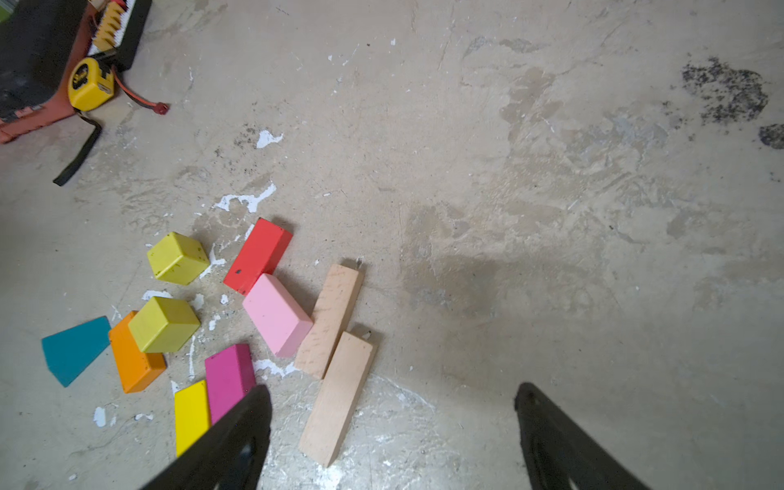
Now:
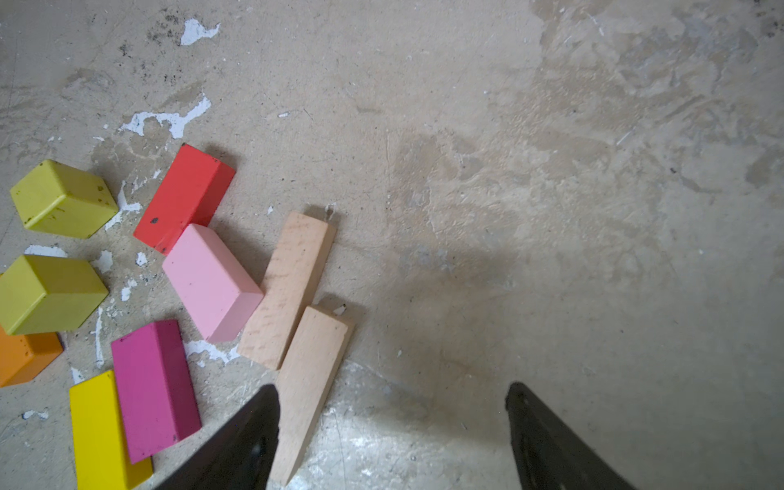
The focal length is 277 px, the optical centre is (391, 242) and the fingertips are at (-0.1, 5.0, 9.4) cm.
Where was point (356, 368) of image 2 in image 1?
[379, 380]
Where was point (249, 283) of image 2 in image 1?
[303, 315]
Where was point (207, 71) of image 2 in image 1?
[274, 165]
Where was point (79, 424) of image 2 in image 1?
[180, 420]
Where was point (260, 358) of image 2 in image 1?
[310, 370]
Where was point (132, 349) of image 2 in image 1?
[219, 365]
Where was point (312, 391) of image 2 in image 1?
[346, 396]
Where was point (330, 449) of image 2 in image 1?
[359, 444]
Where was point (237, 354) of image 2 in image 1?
[292, 368]
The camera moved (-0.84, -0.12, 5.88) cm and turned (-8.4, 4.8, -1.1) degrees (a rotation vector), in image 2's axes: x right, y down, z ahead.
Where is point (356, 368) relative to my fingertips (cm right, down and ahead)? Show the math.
Match in image 1: (379, 380)
Lens distortion: small, but non-square pixels can throw off triangulation
Depth ≈ 14.9 cm
Right of the camera ≈ -1.9 cm
Down from the camera ≈ 6.3 cm
From the fingertips = (right, down, depth) − fingertips = (-1.9, 6.3, 14.9) − (-0.1, 5.0, 9.4) = (-1.8, 1.3, 5.5) cm
Between the fingers? no
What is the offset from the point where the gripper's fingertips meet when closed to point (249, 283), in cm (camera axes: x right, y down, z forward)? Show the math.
Match in image 1: (303, 315)
Lens distortion: small
With the camera's turn undone = (303, 315) rotated by (8.4, -4.8, 1.1) degrees = (278, 273)
Disparity in x = 278 − 249 = 29 px
Pixels from centre = 278 − 391 = -113 px
Depth = (focal length × move right − pixels from centre × move ahead) ÷ disparity = (277 × (-0.84) − (-113) × 5.88) ÷ 29 = (-232.68 − (-664.44)) ÷ 29 = 431.76 ÷ 29 = 14.9 cm
Right of the camera = (x − centre x) × depth ÷ focal length = (249 − 391) × 14.9 ÷ 277 = -7.6 cm
Down from the camera = (y − centre y) × depth ÷ focal length = (283 − 242) × 14.9 ÷ 277 = 2.2 cm
From the fingertips = (right, down, depth) − fingertips = (-7.6, 2.2, 14.9) − (-0.1, 5.0, 9.4) = (-7.5, -2.8, 5.5) cm
Between the fingers? no
